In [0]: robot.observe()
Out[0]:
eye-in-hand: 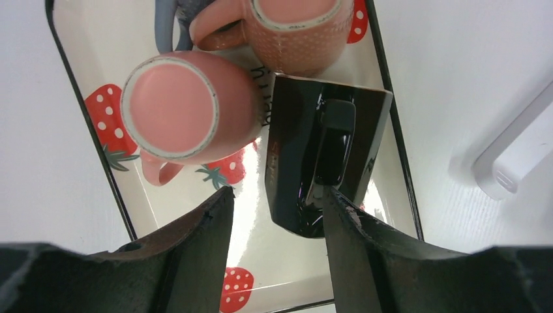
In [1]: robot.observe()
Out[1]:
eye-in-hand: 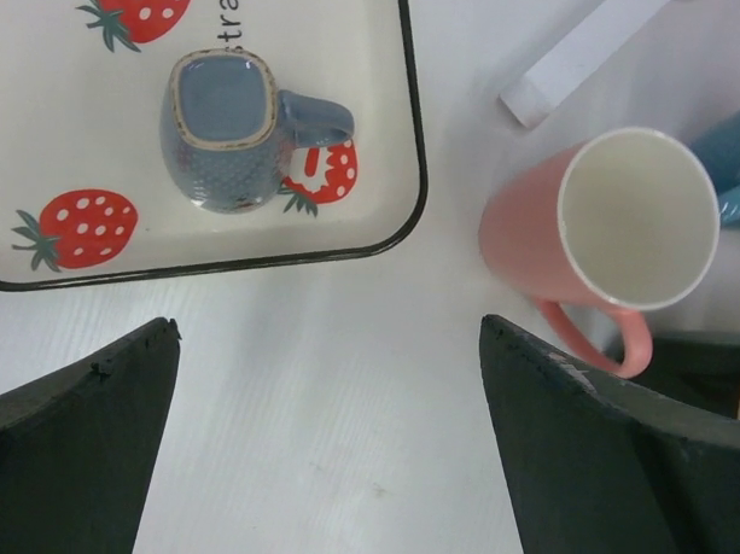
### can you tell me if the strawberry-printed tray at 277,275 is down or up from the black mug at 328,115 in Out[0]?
Down

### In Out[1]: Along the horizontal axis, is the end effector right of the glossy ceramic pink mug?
No

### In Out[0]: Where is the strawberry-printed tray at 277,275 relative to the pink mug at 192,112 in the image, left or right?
Right

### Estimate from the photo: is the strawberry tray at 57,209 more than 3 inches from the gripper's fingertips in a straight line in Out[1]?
Yes

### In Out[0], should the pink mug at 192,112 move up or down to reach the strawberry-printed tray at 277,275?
Down

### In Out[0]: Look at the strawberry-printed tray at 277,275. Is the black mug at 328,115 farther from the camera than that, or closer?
Closer

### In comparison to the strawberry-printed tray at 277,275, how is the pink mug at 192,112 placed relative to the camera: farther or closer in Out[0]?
Closer

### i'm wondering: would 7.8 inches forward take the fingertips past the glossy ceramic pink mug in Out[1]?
Yes

